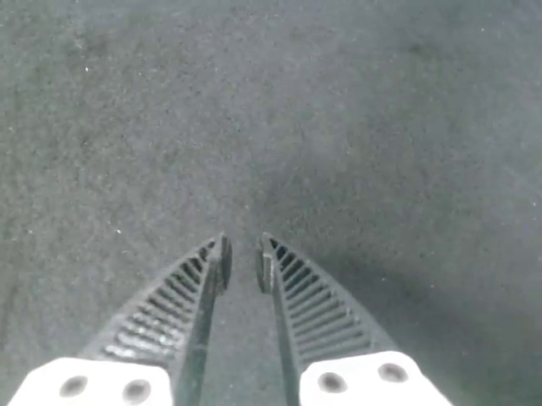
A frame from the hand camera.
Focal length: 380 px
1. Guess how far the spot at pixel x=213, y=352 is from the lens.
0.154 m
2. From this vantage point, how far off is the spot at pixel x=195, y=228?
0.164 m
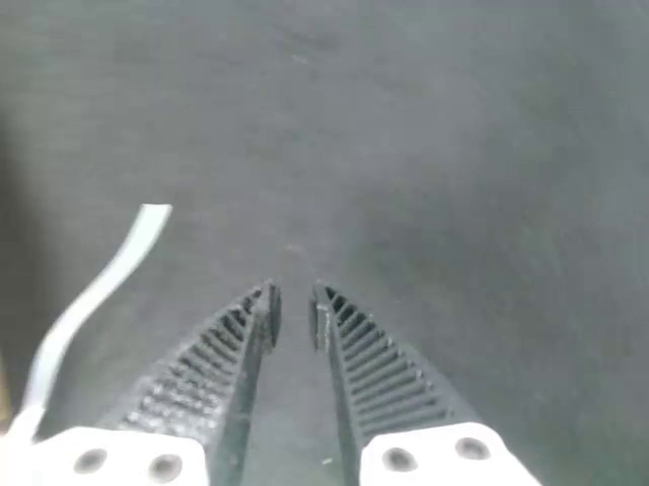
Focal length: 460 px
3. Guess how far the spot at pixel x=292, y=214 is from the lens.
0.185 m
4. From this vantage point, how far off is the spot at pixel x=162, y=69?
0.192 m
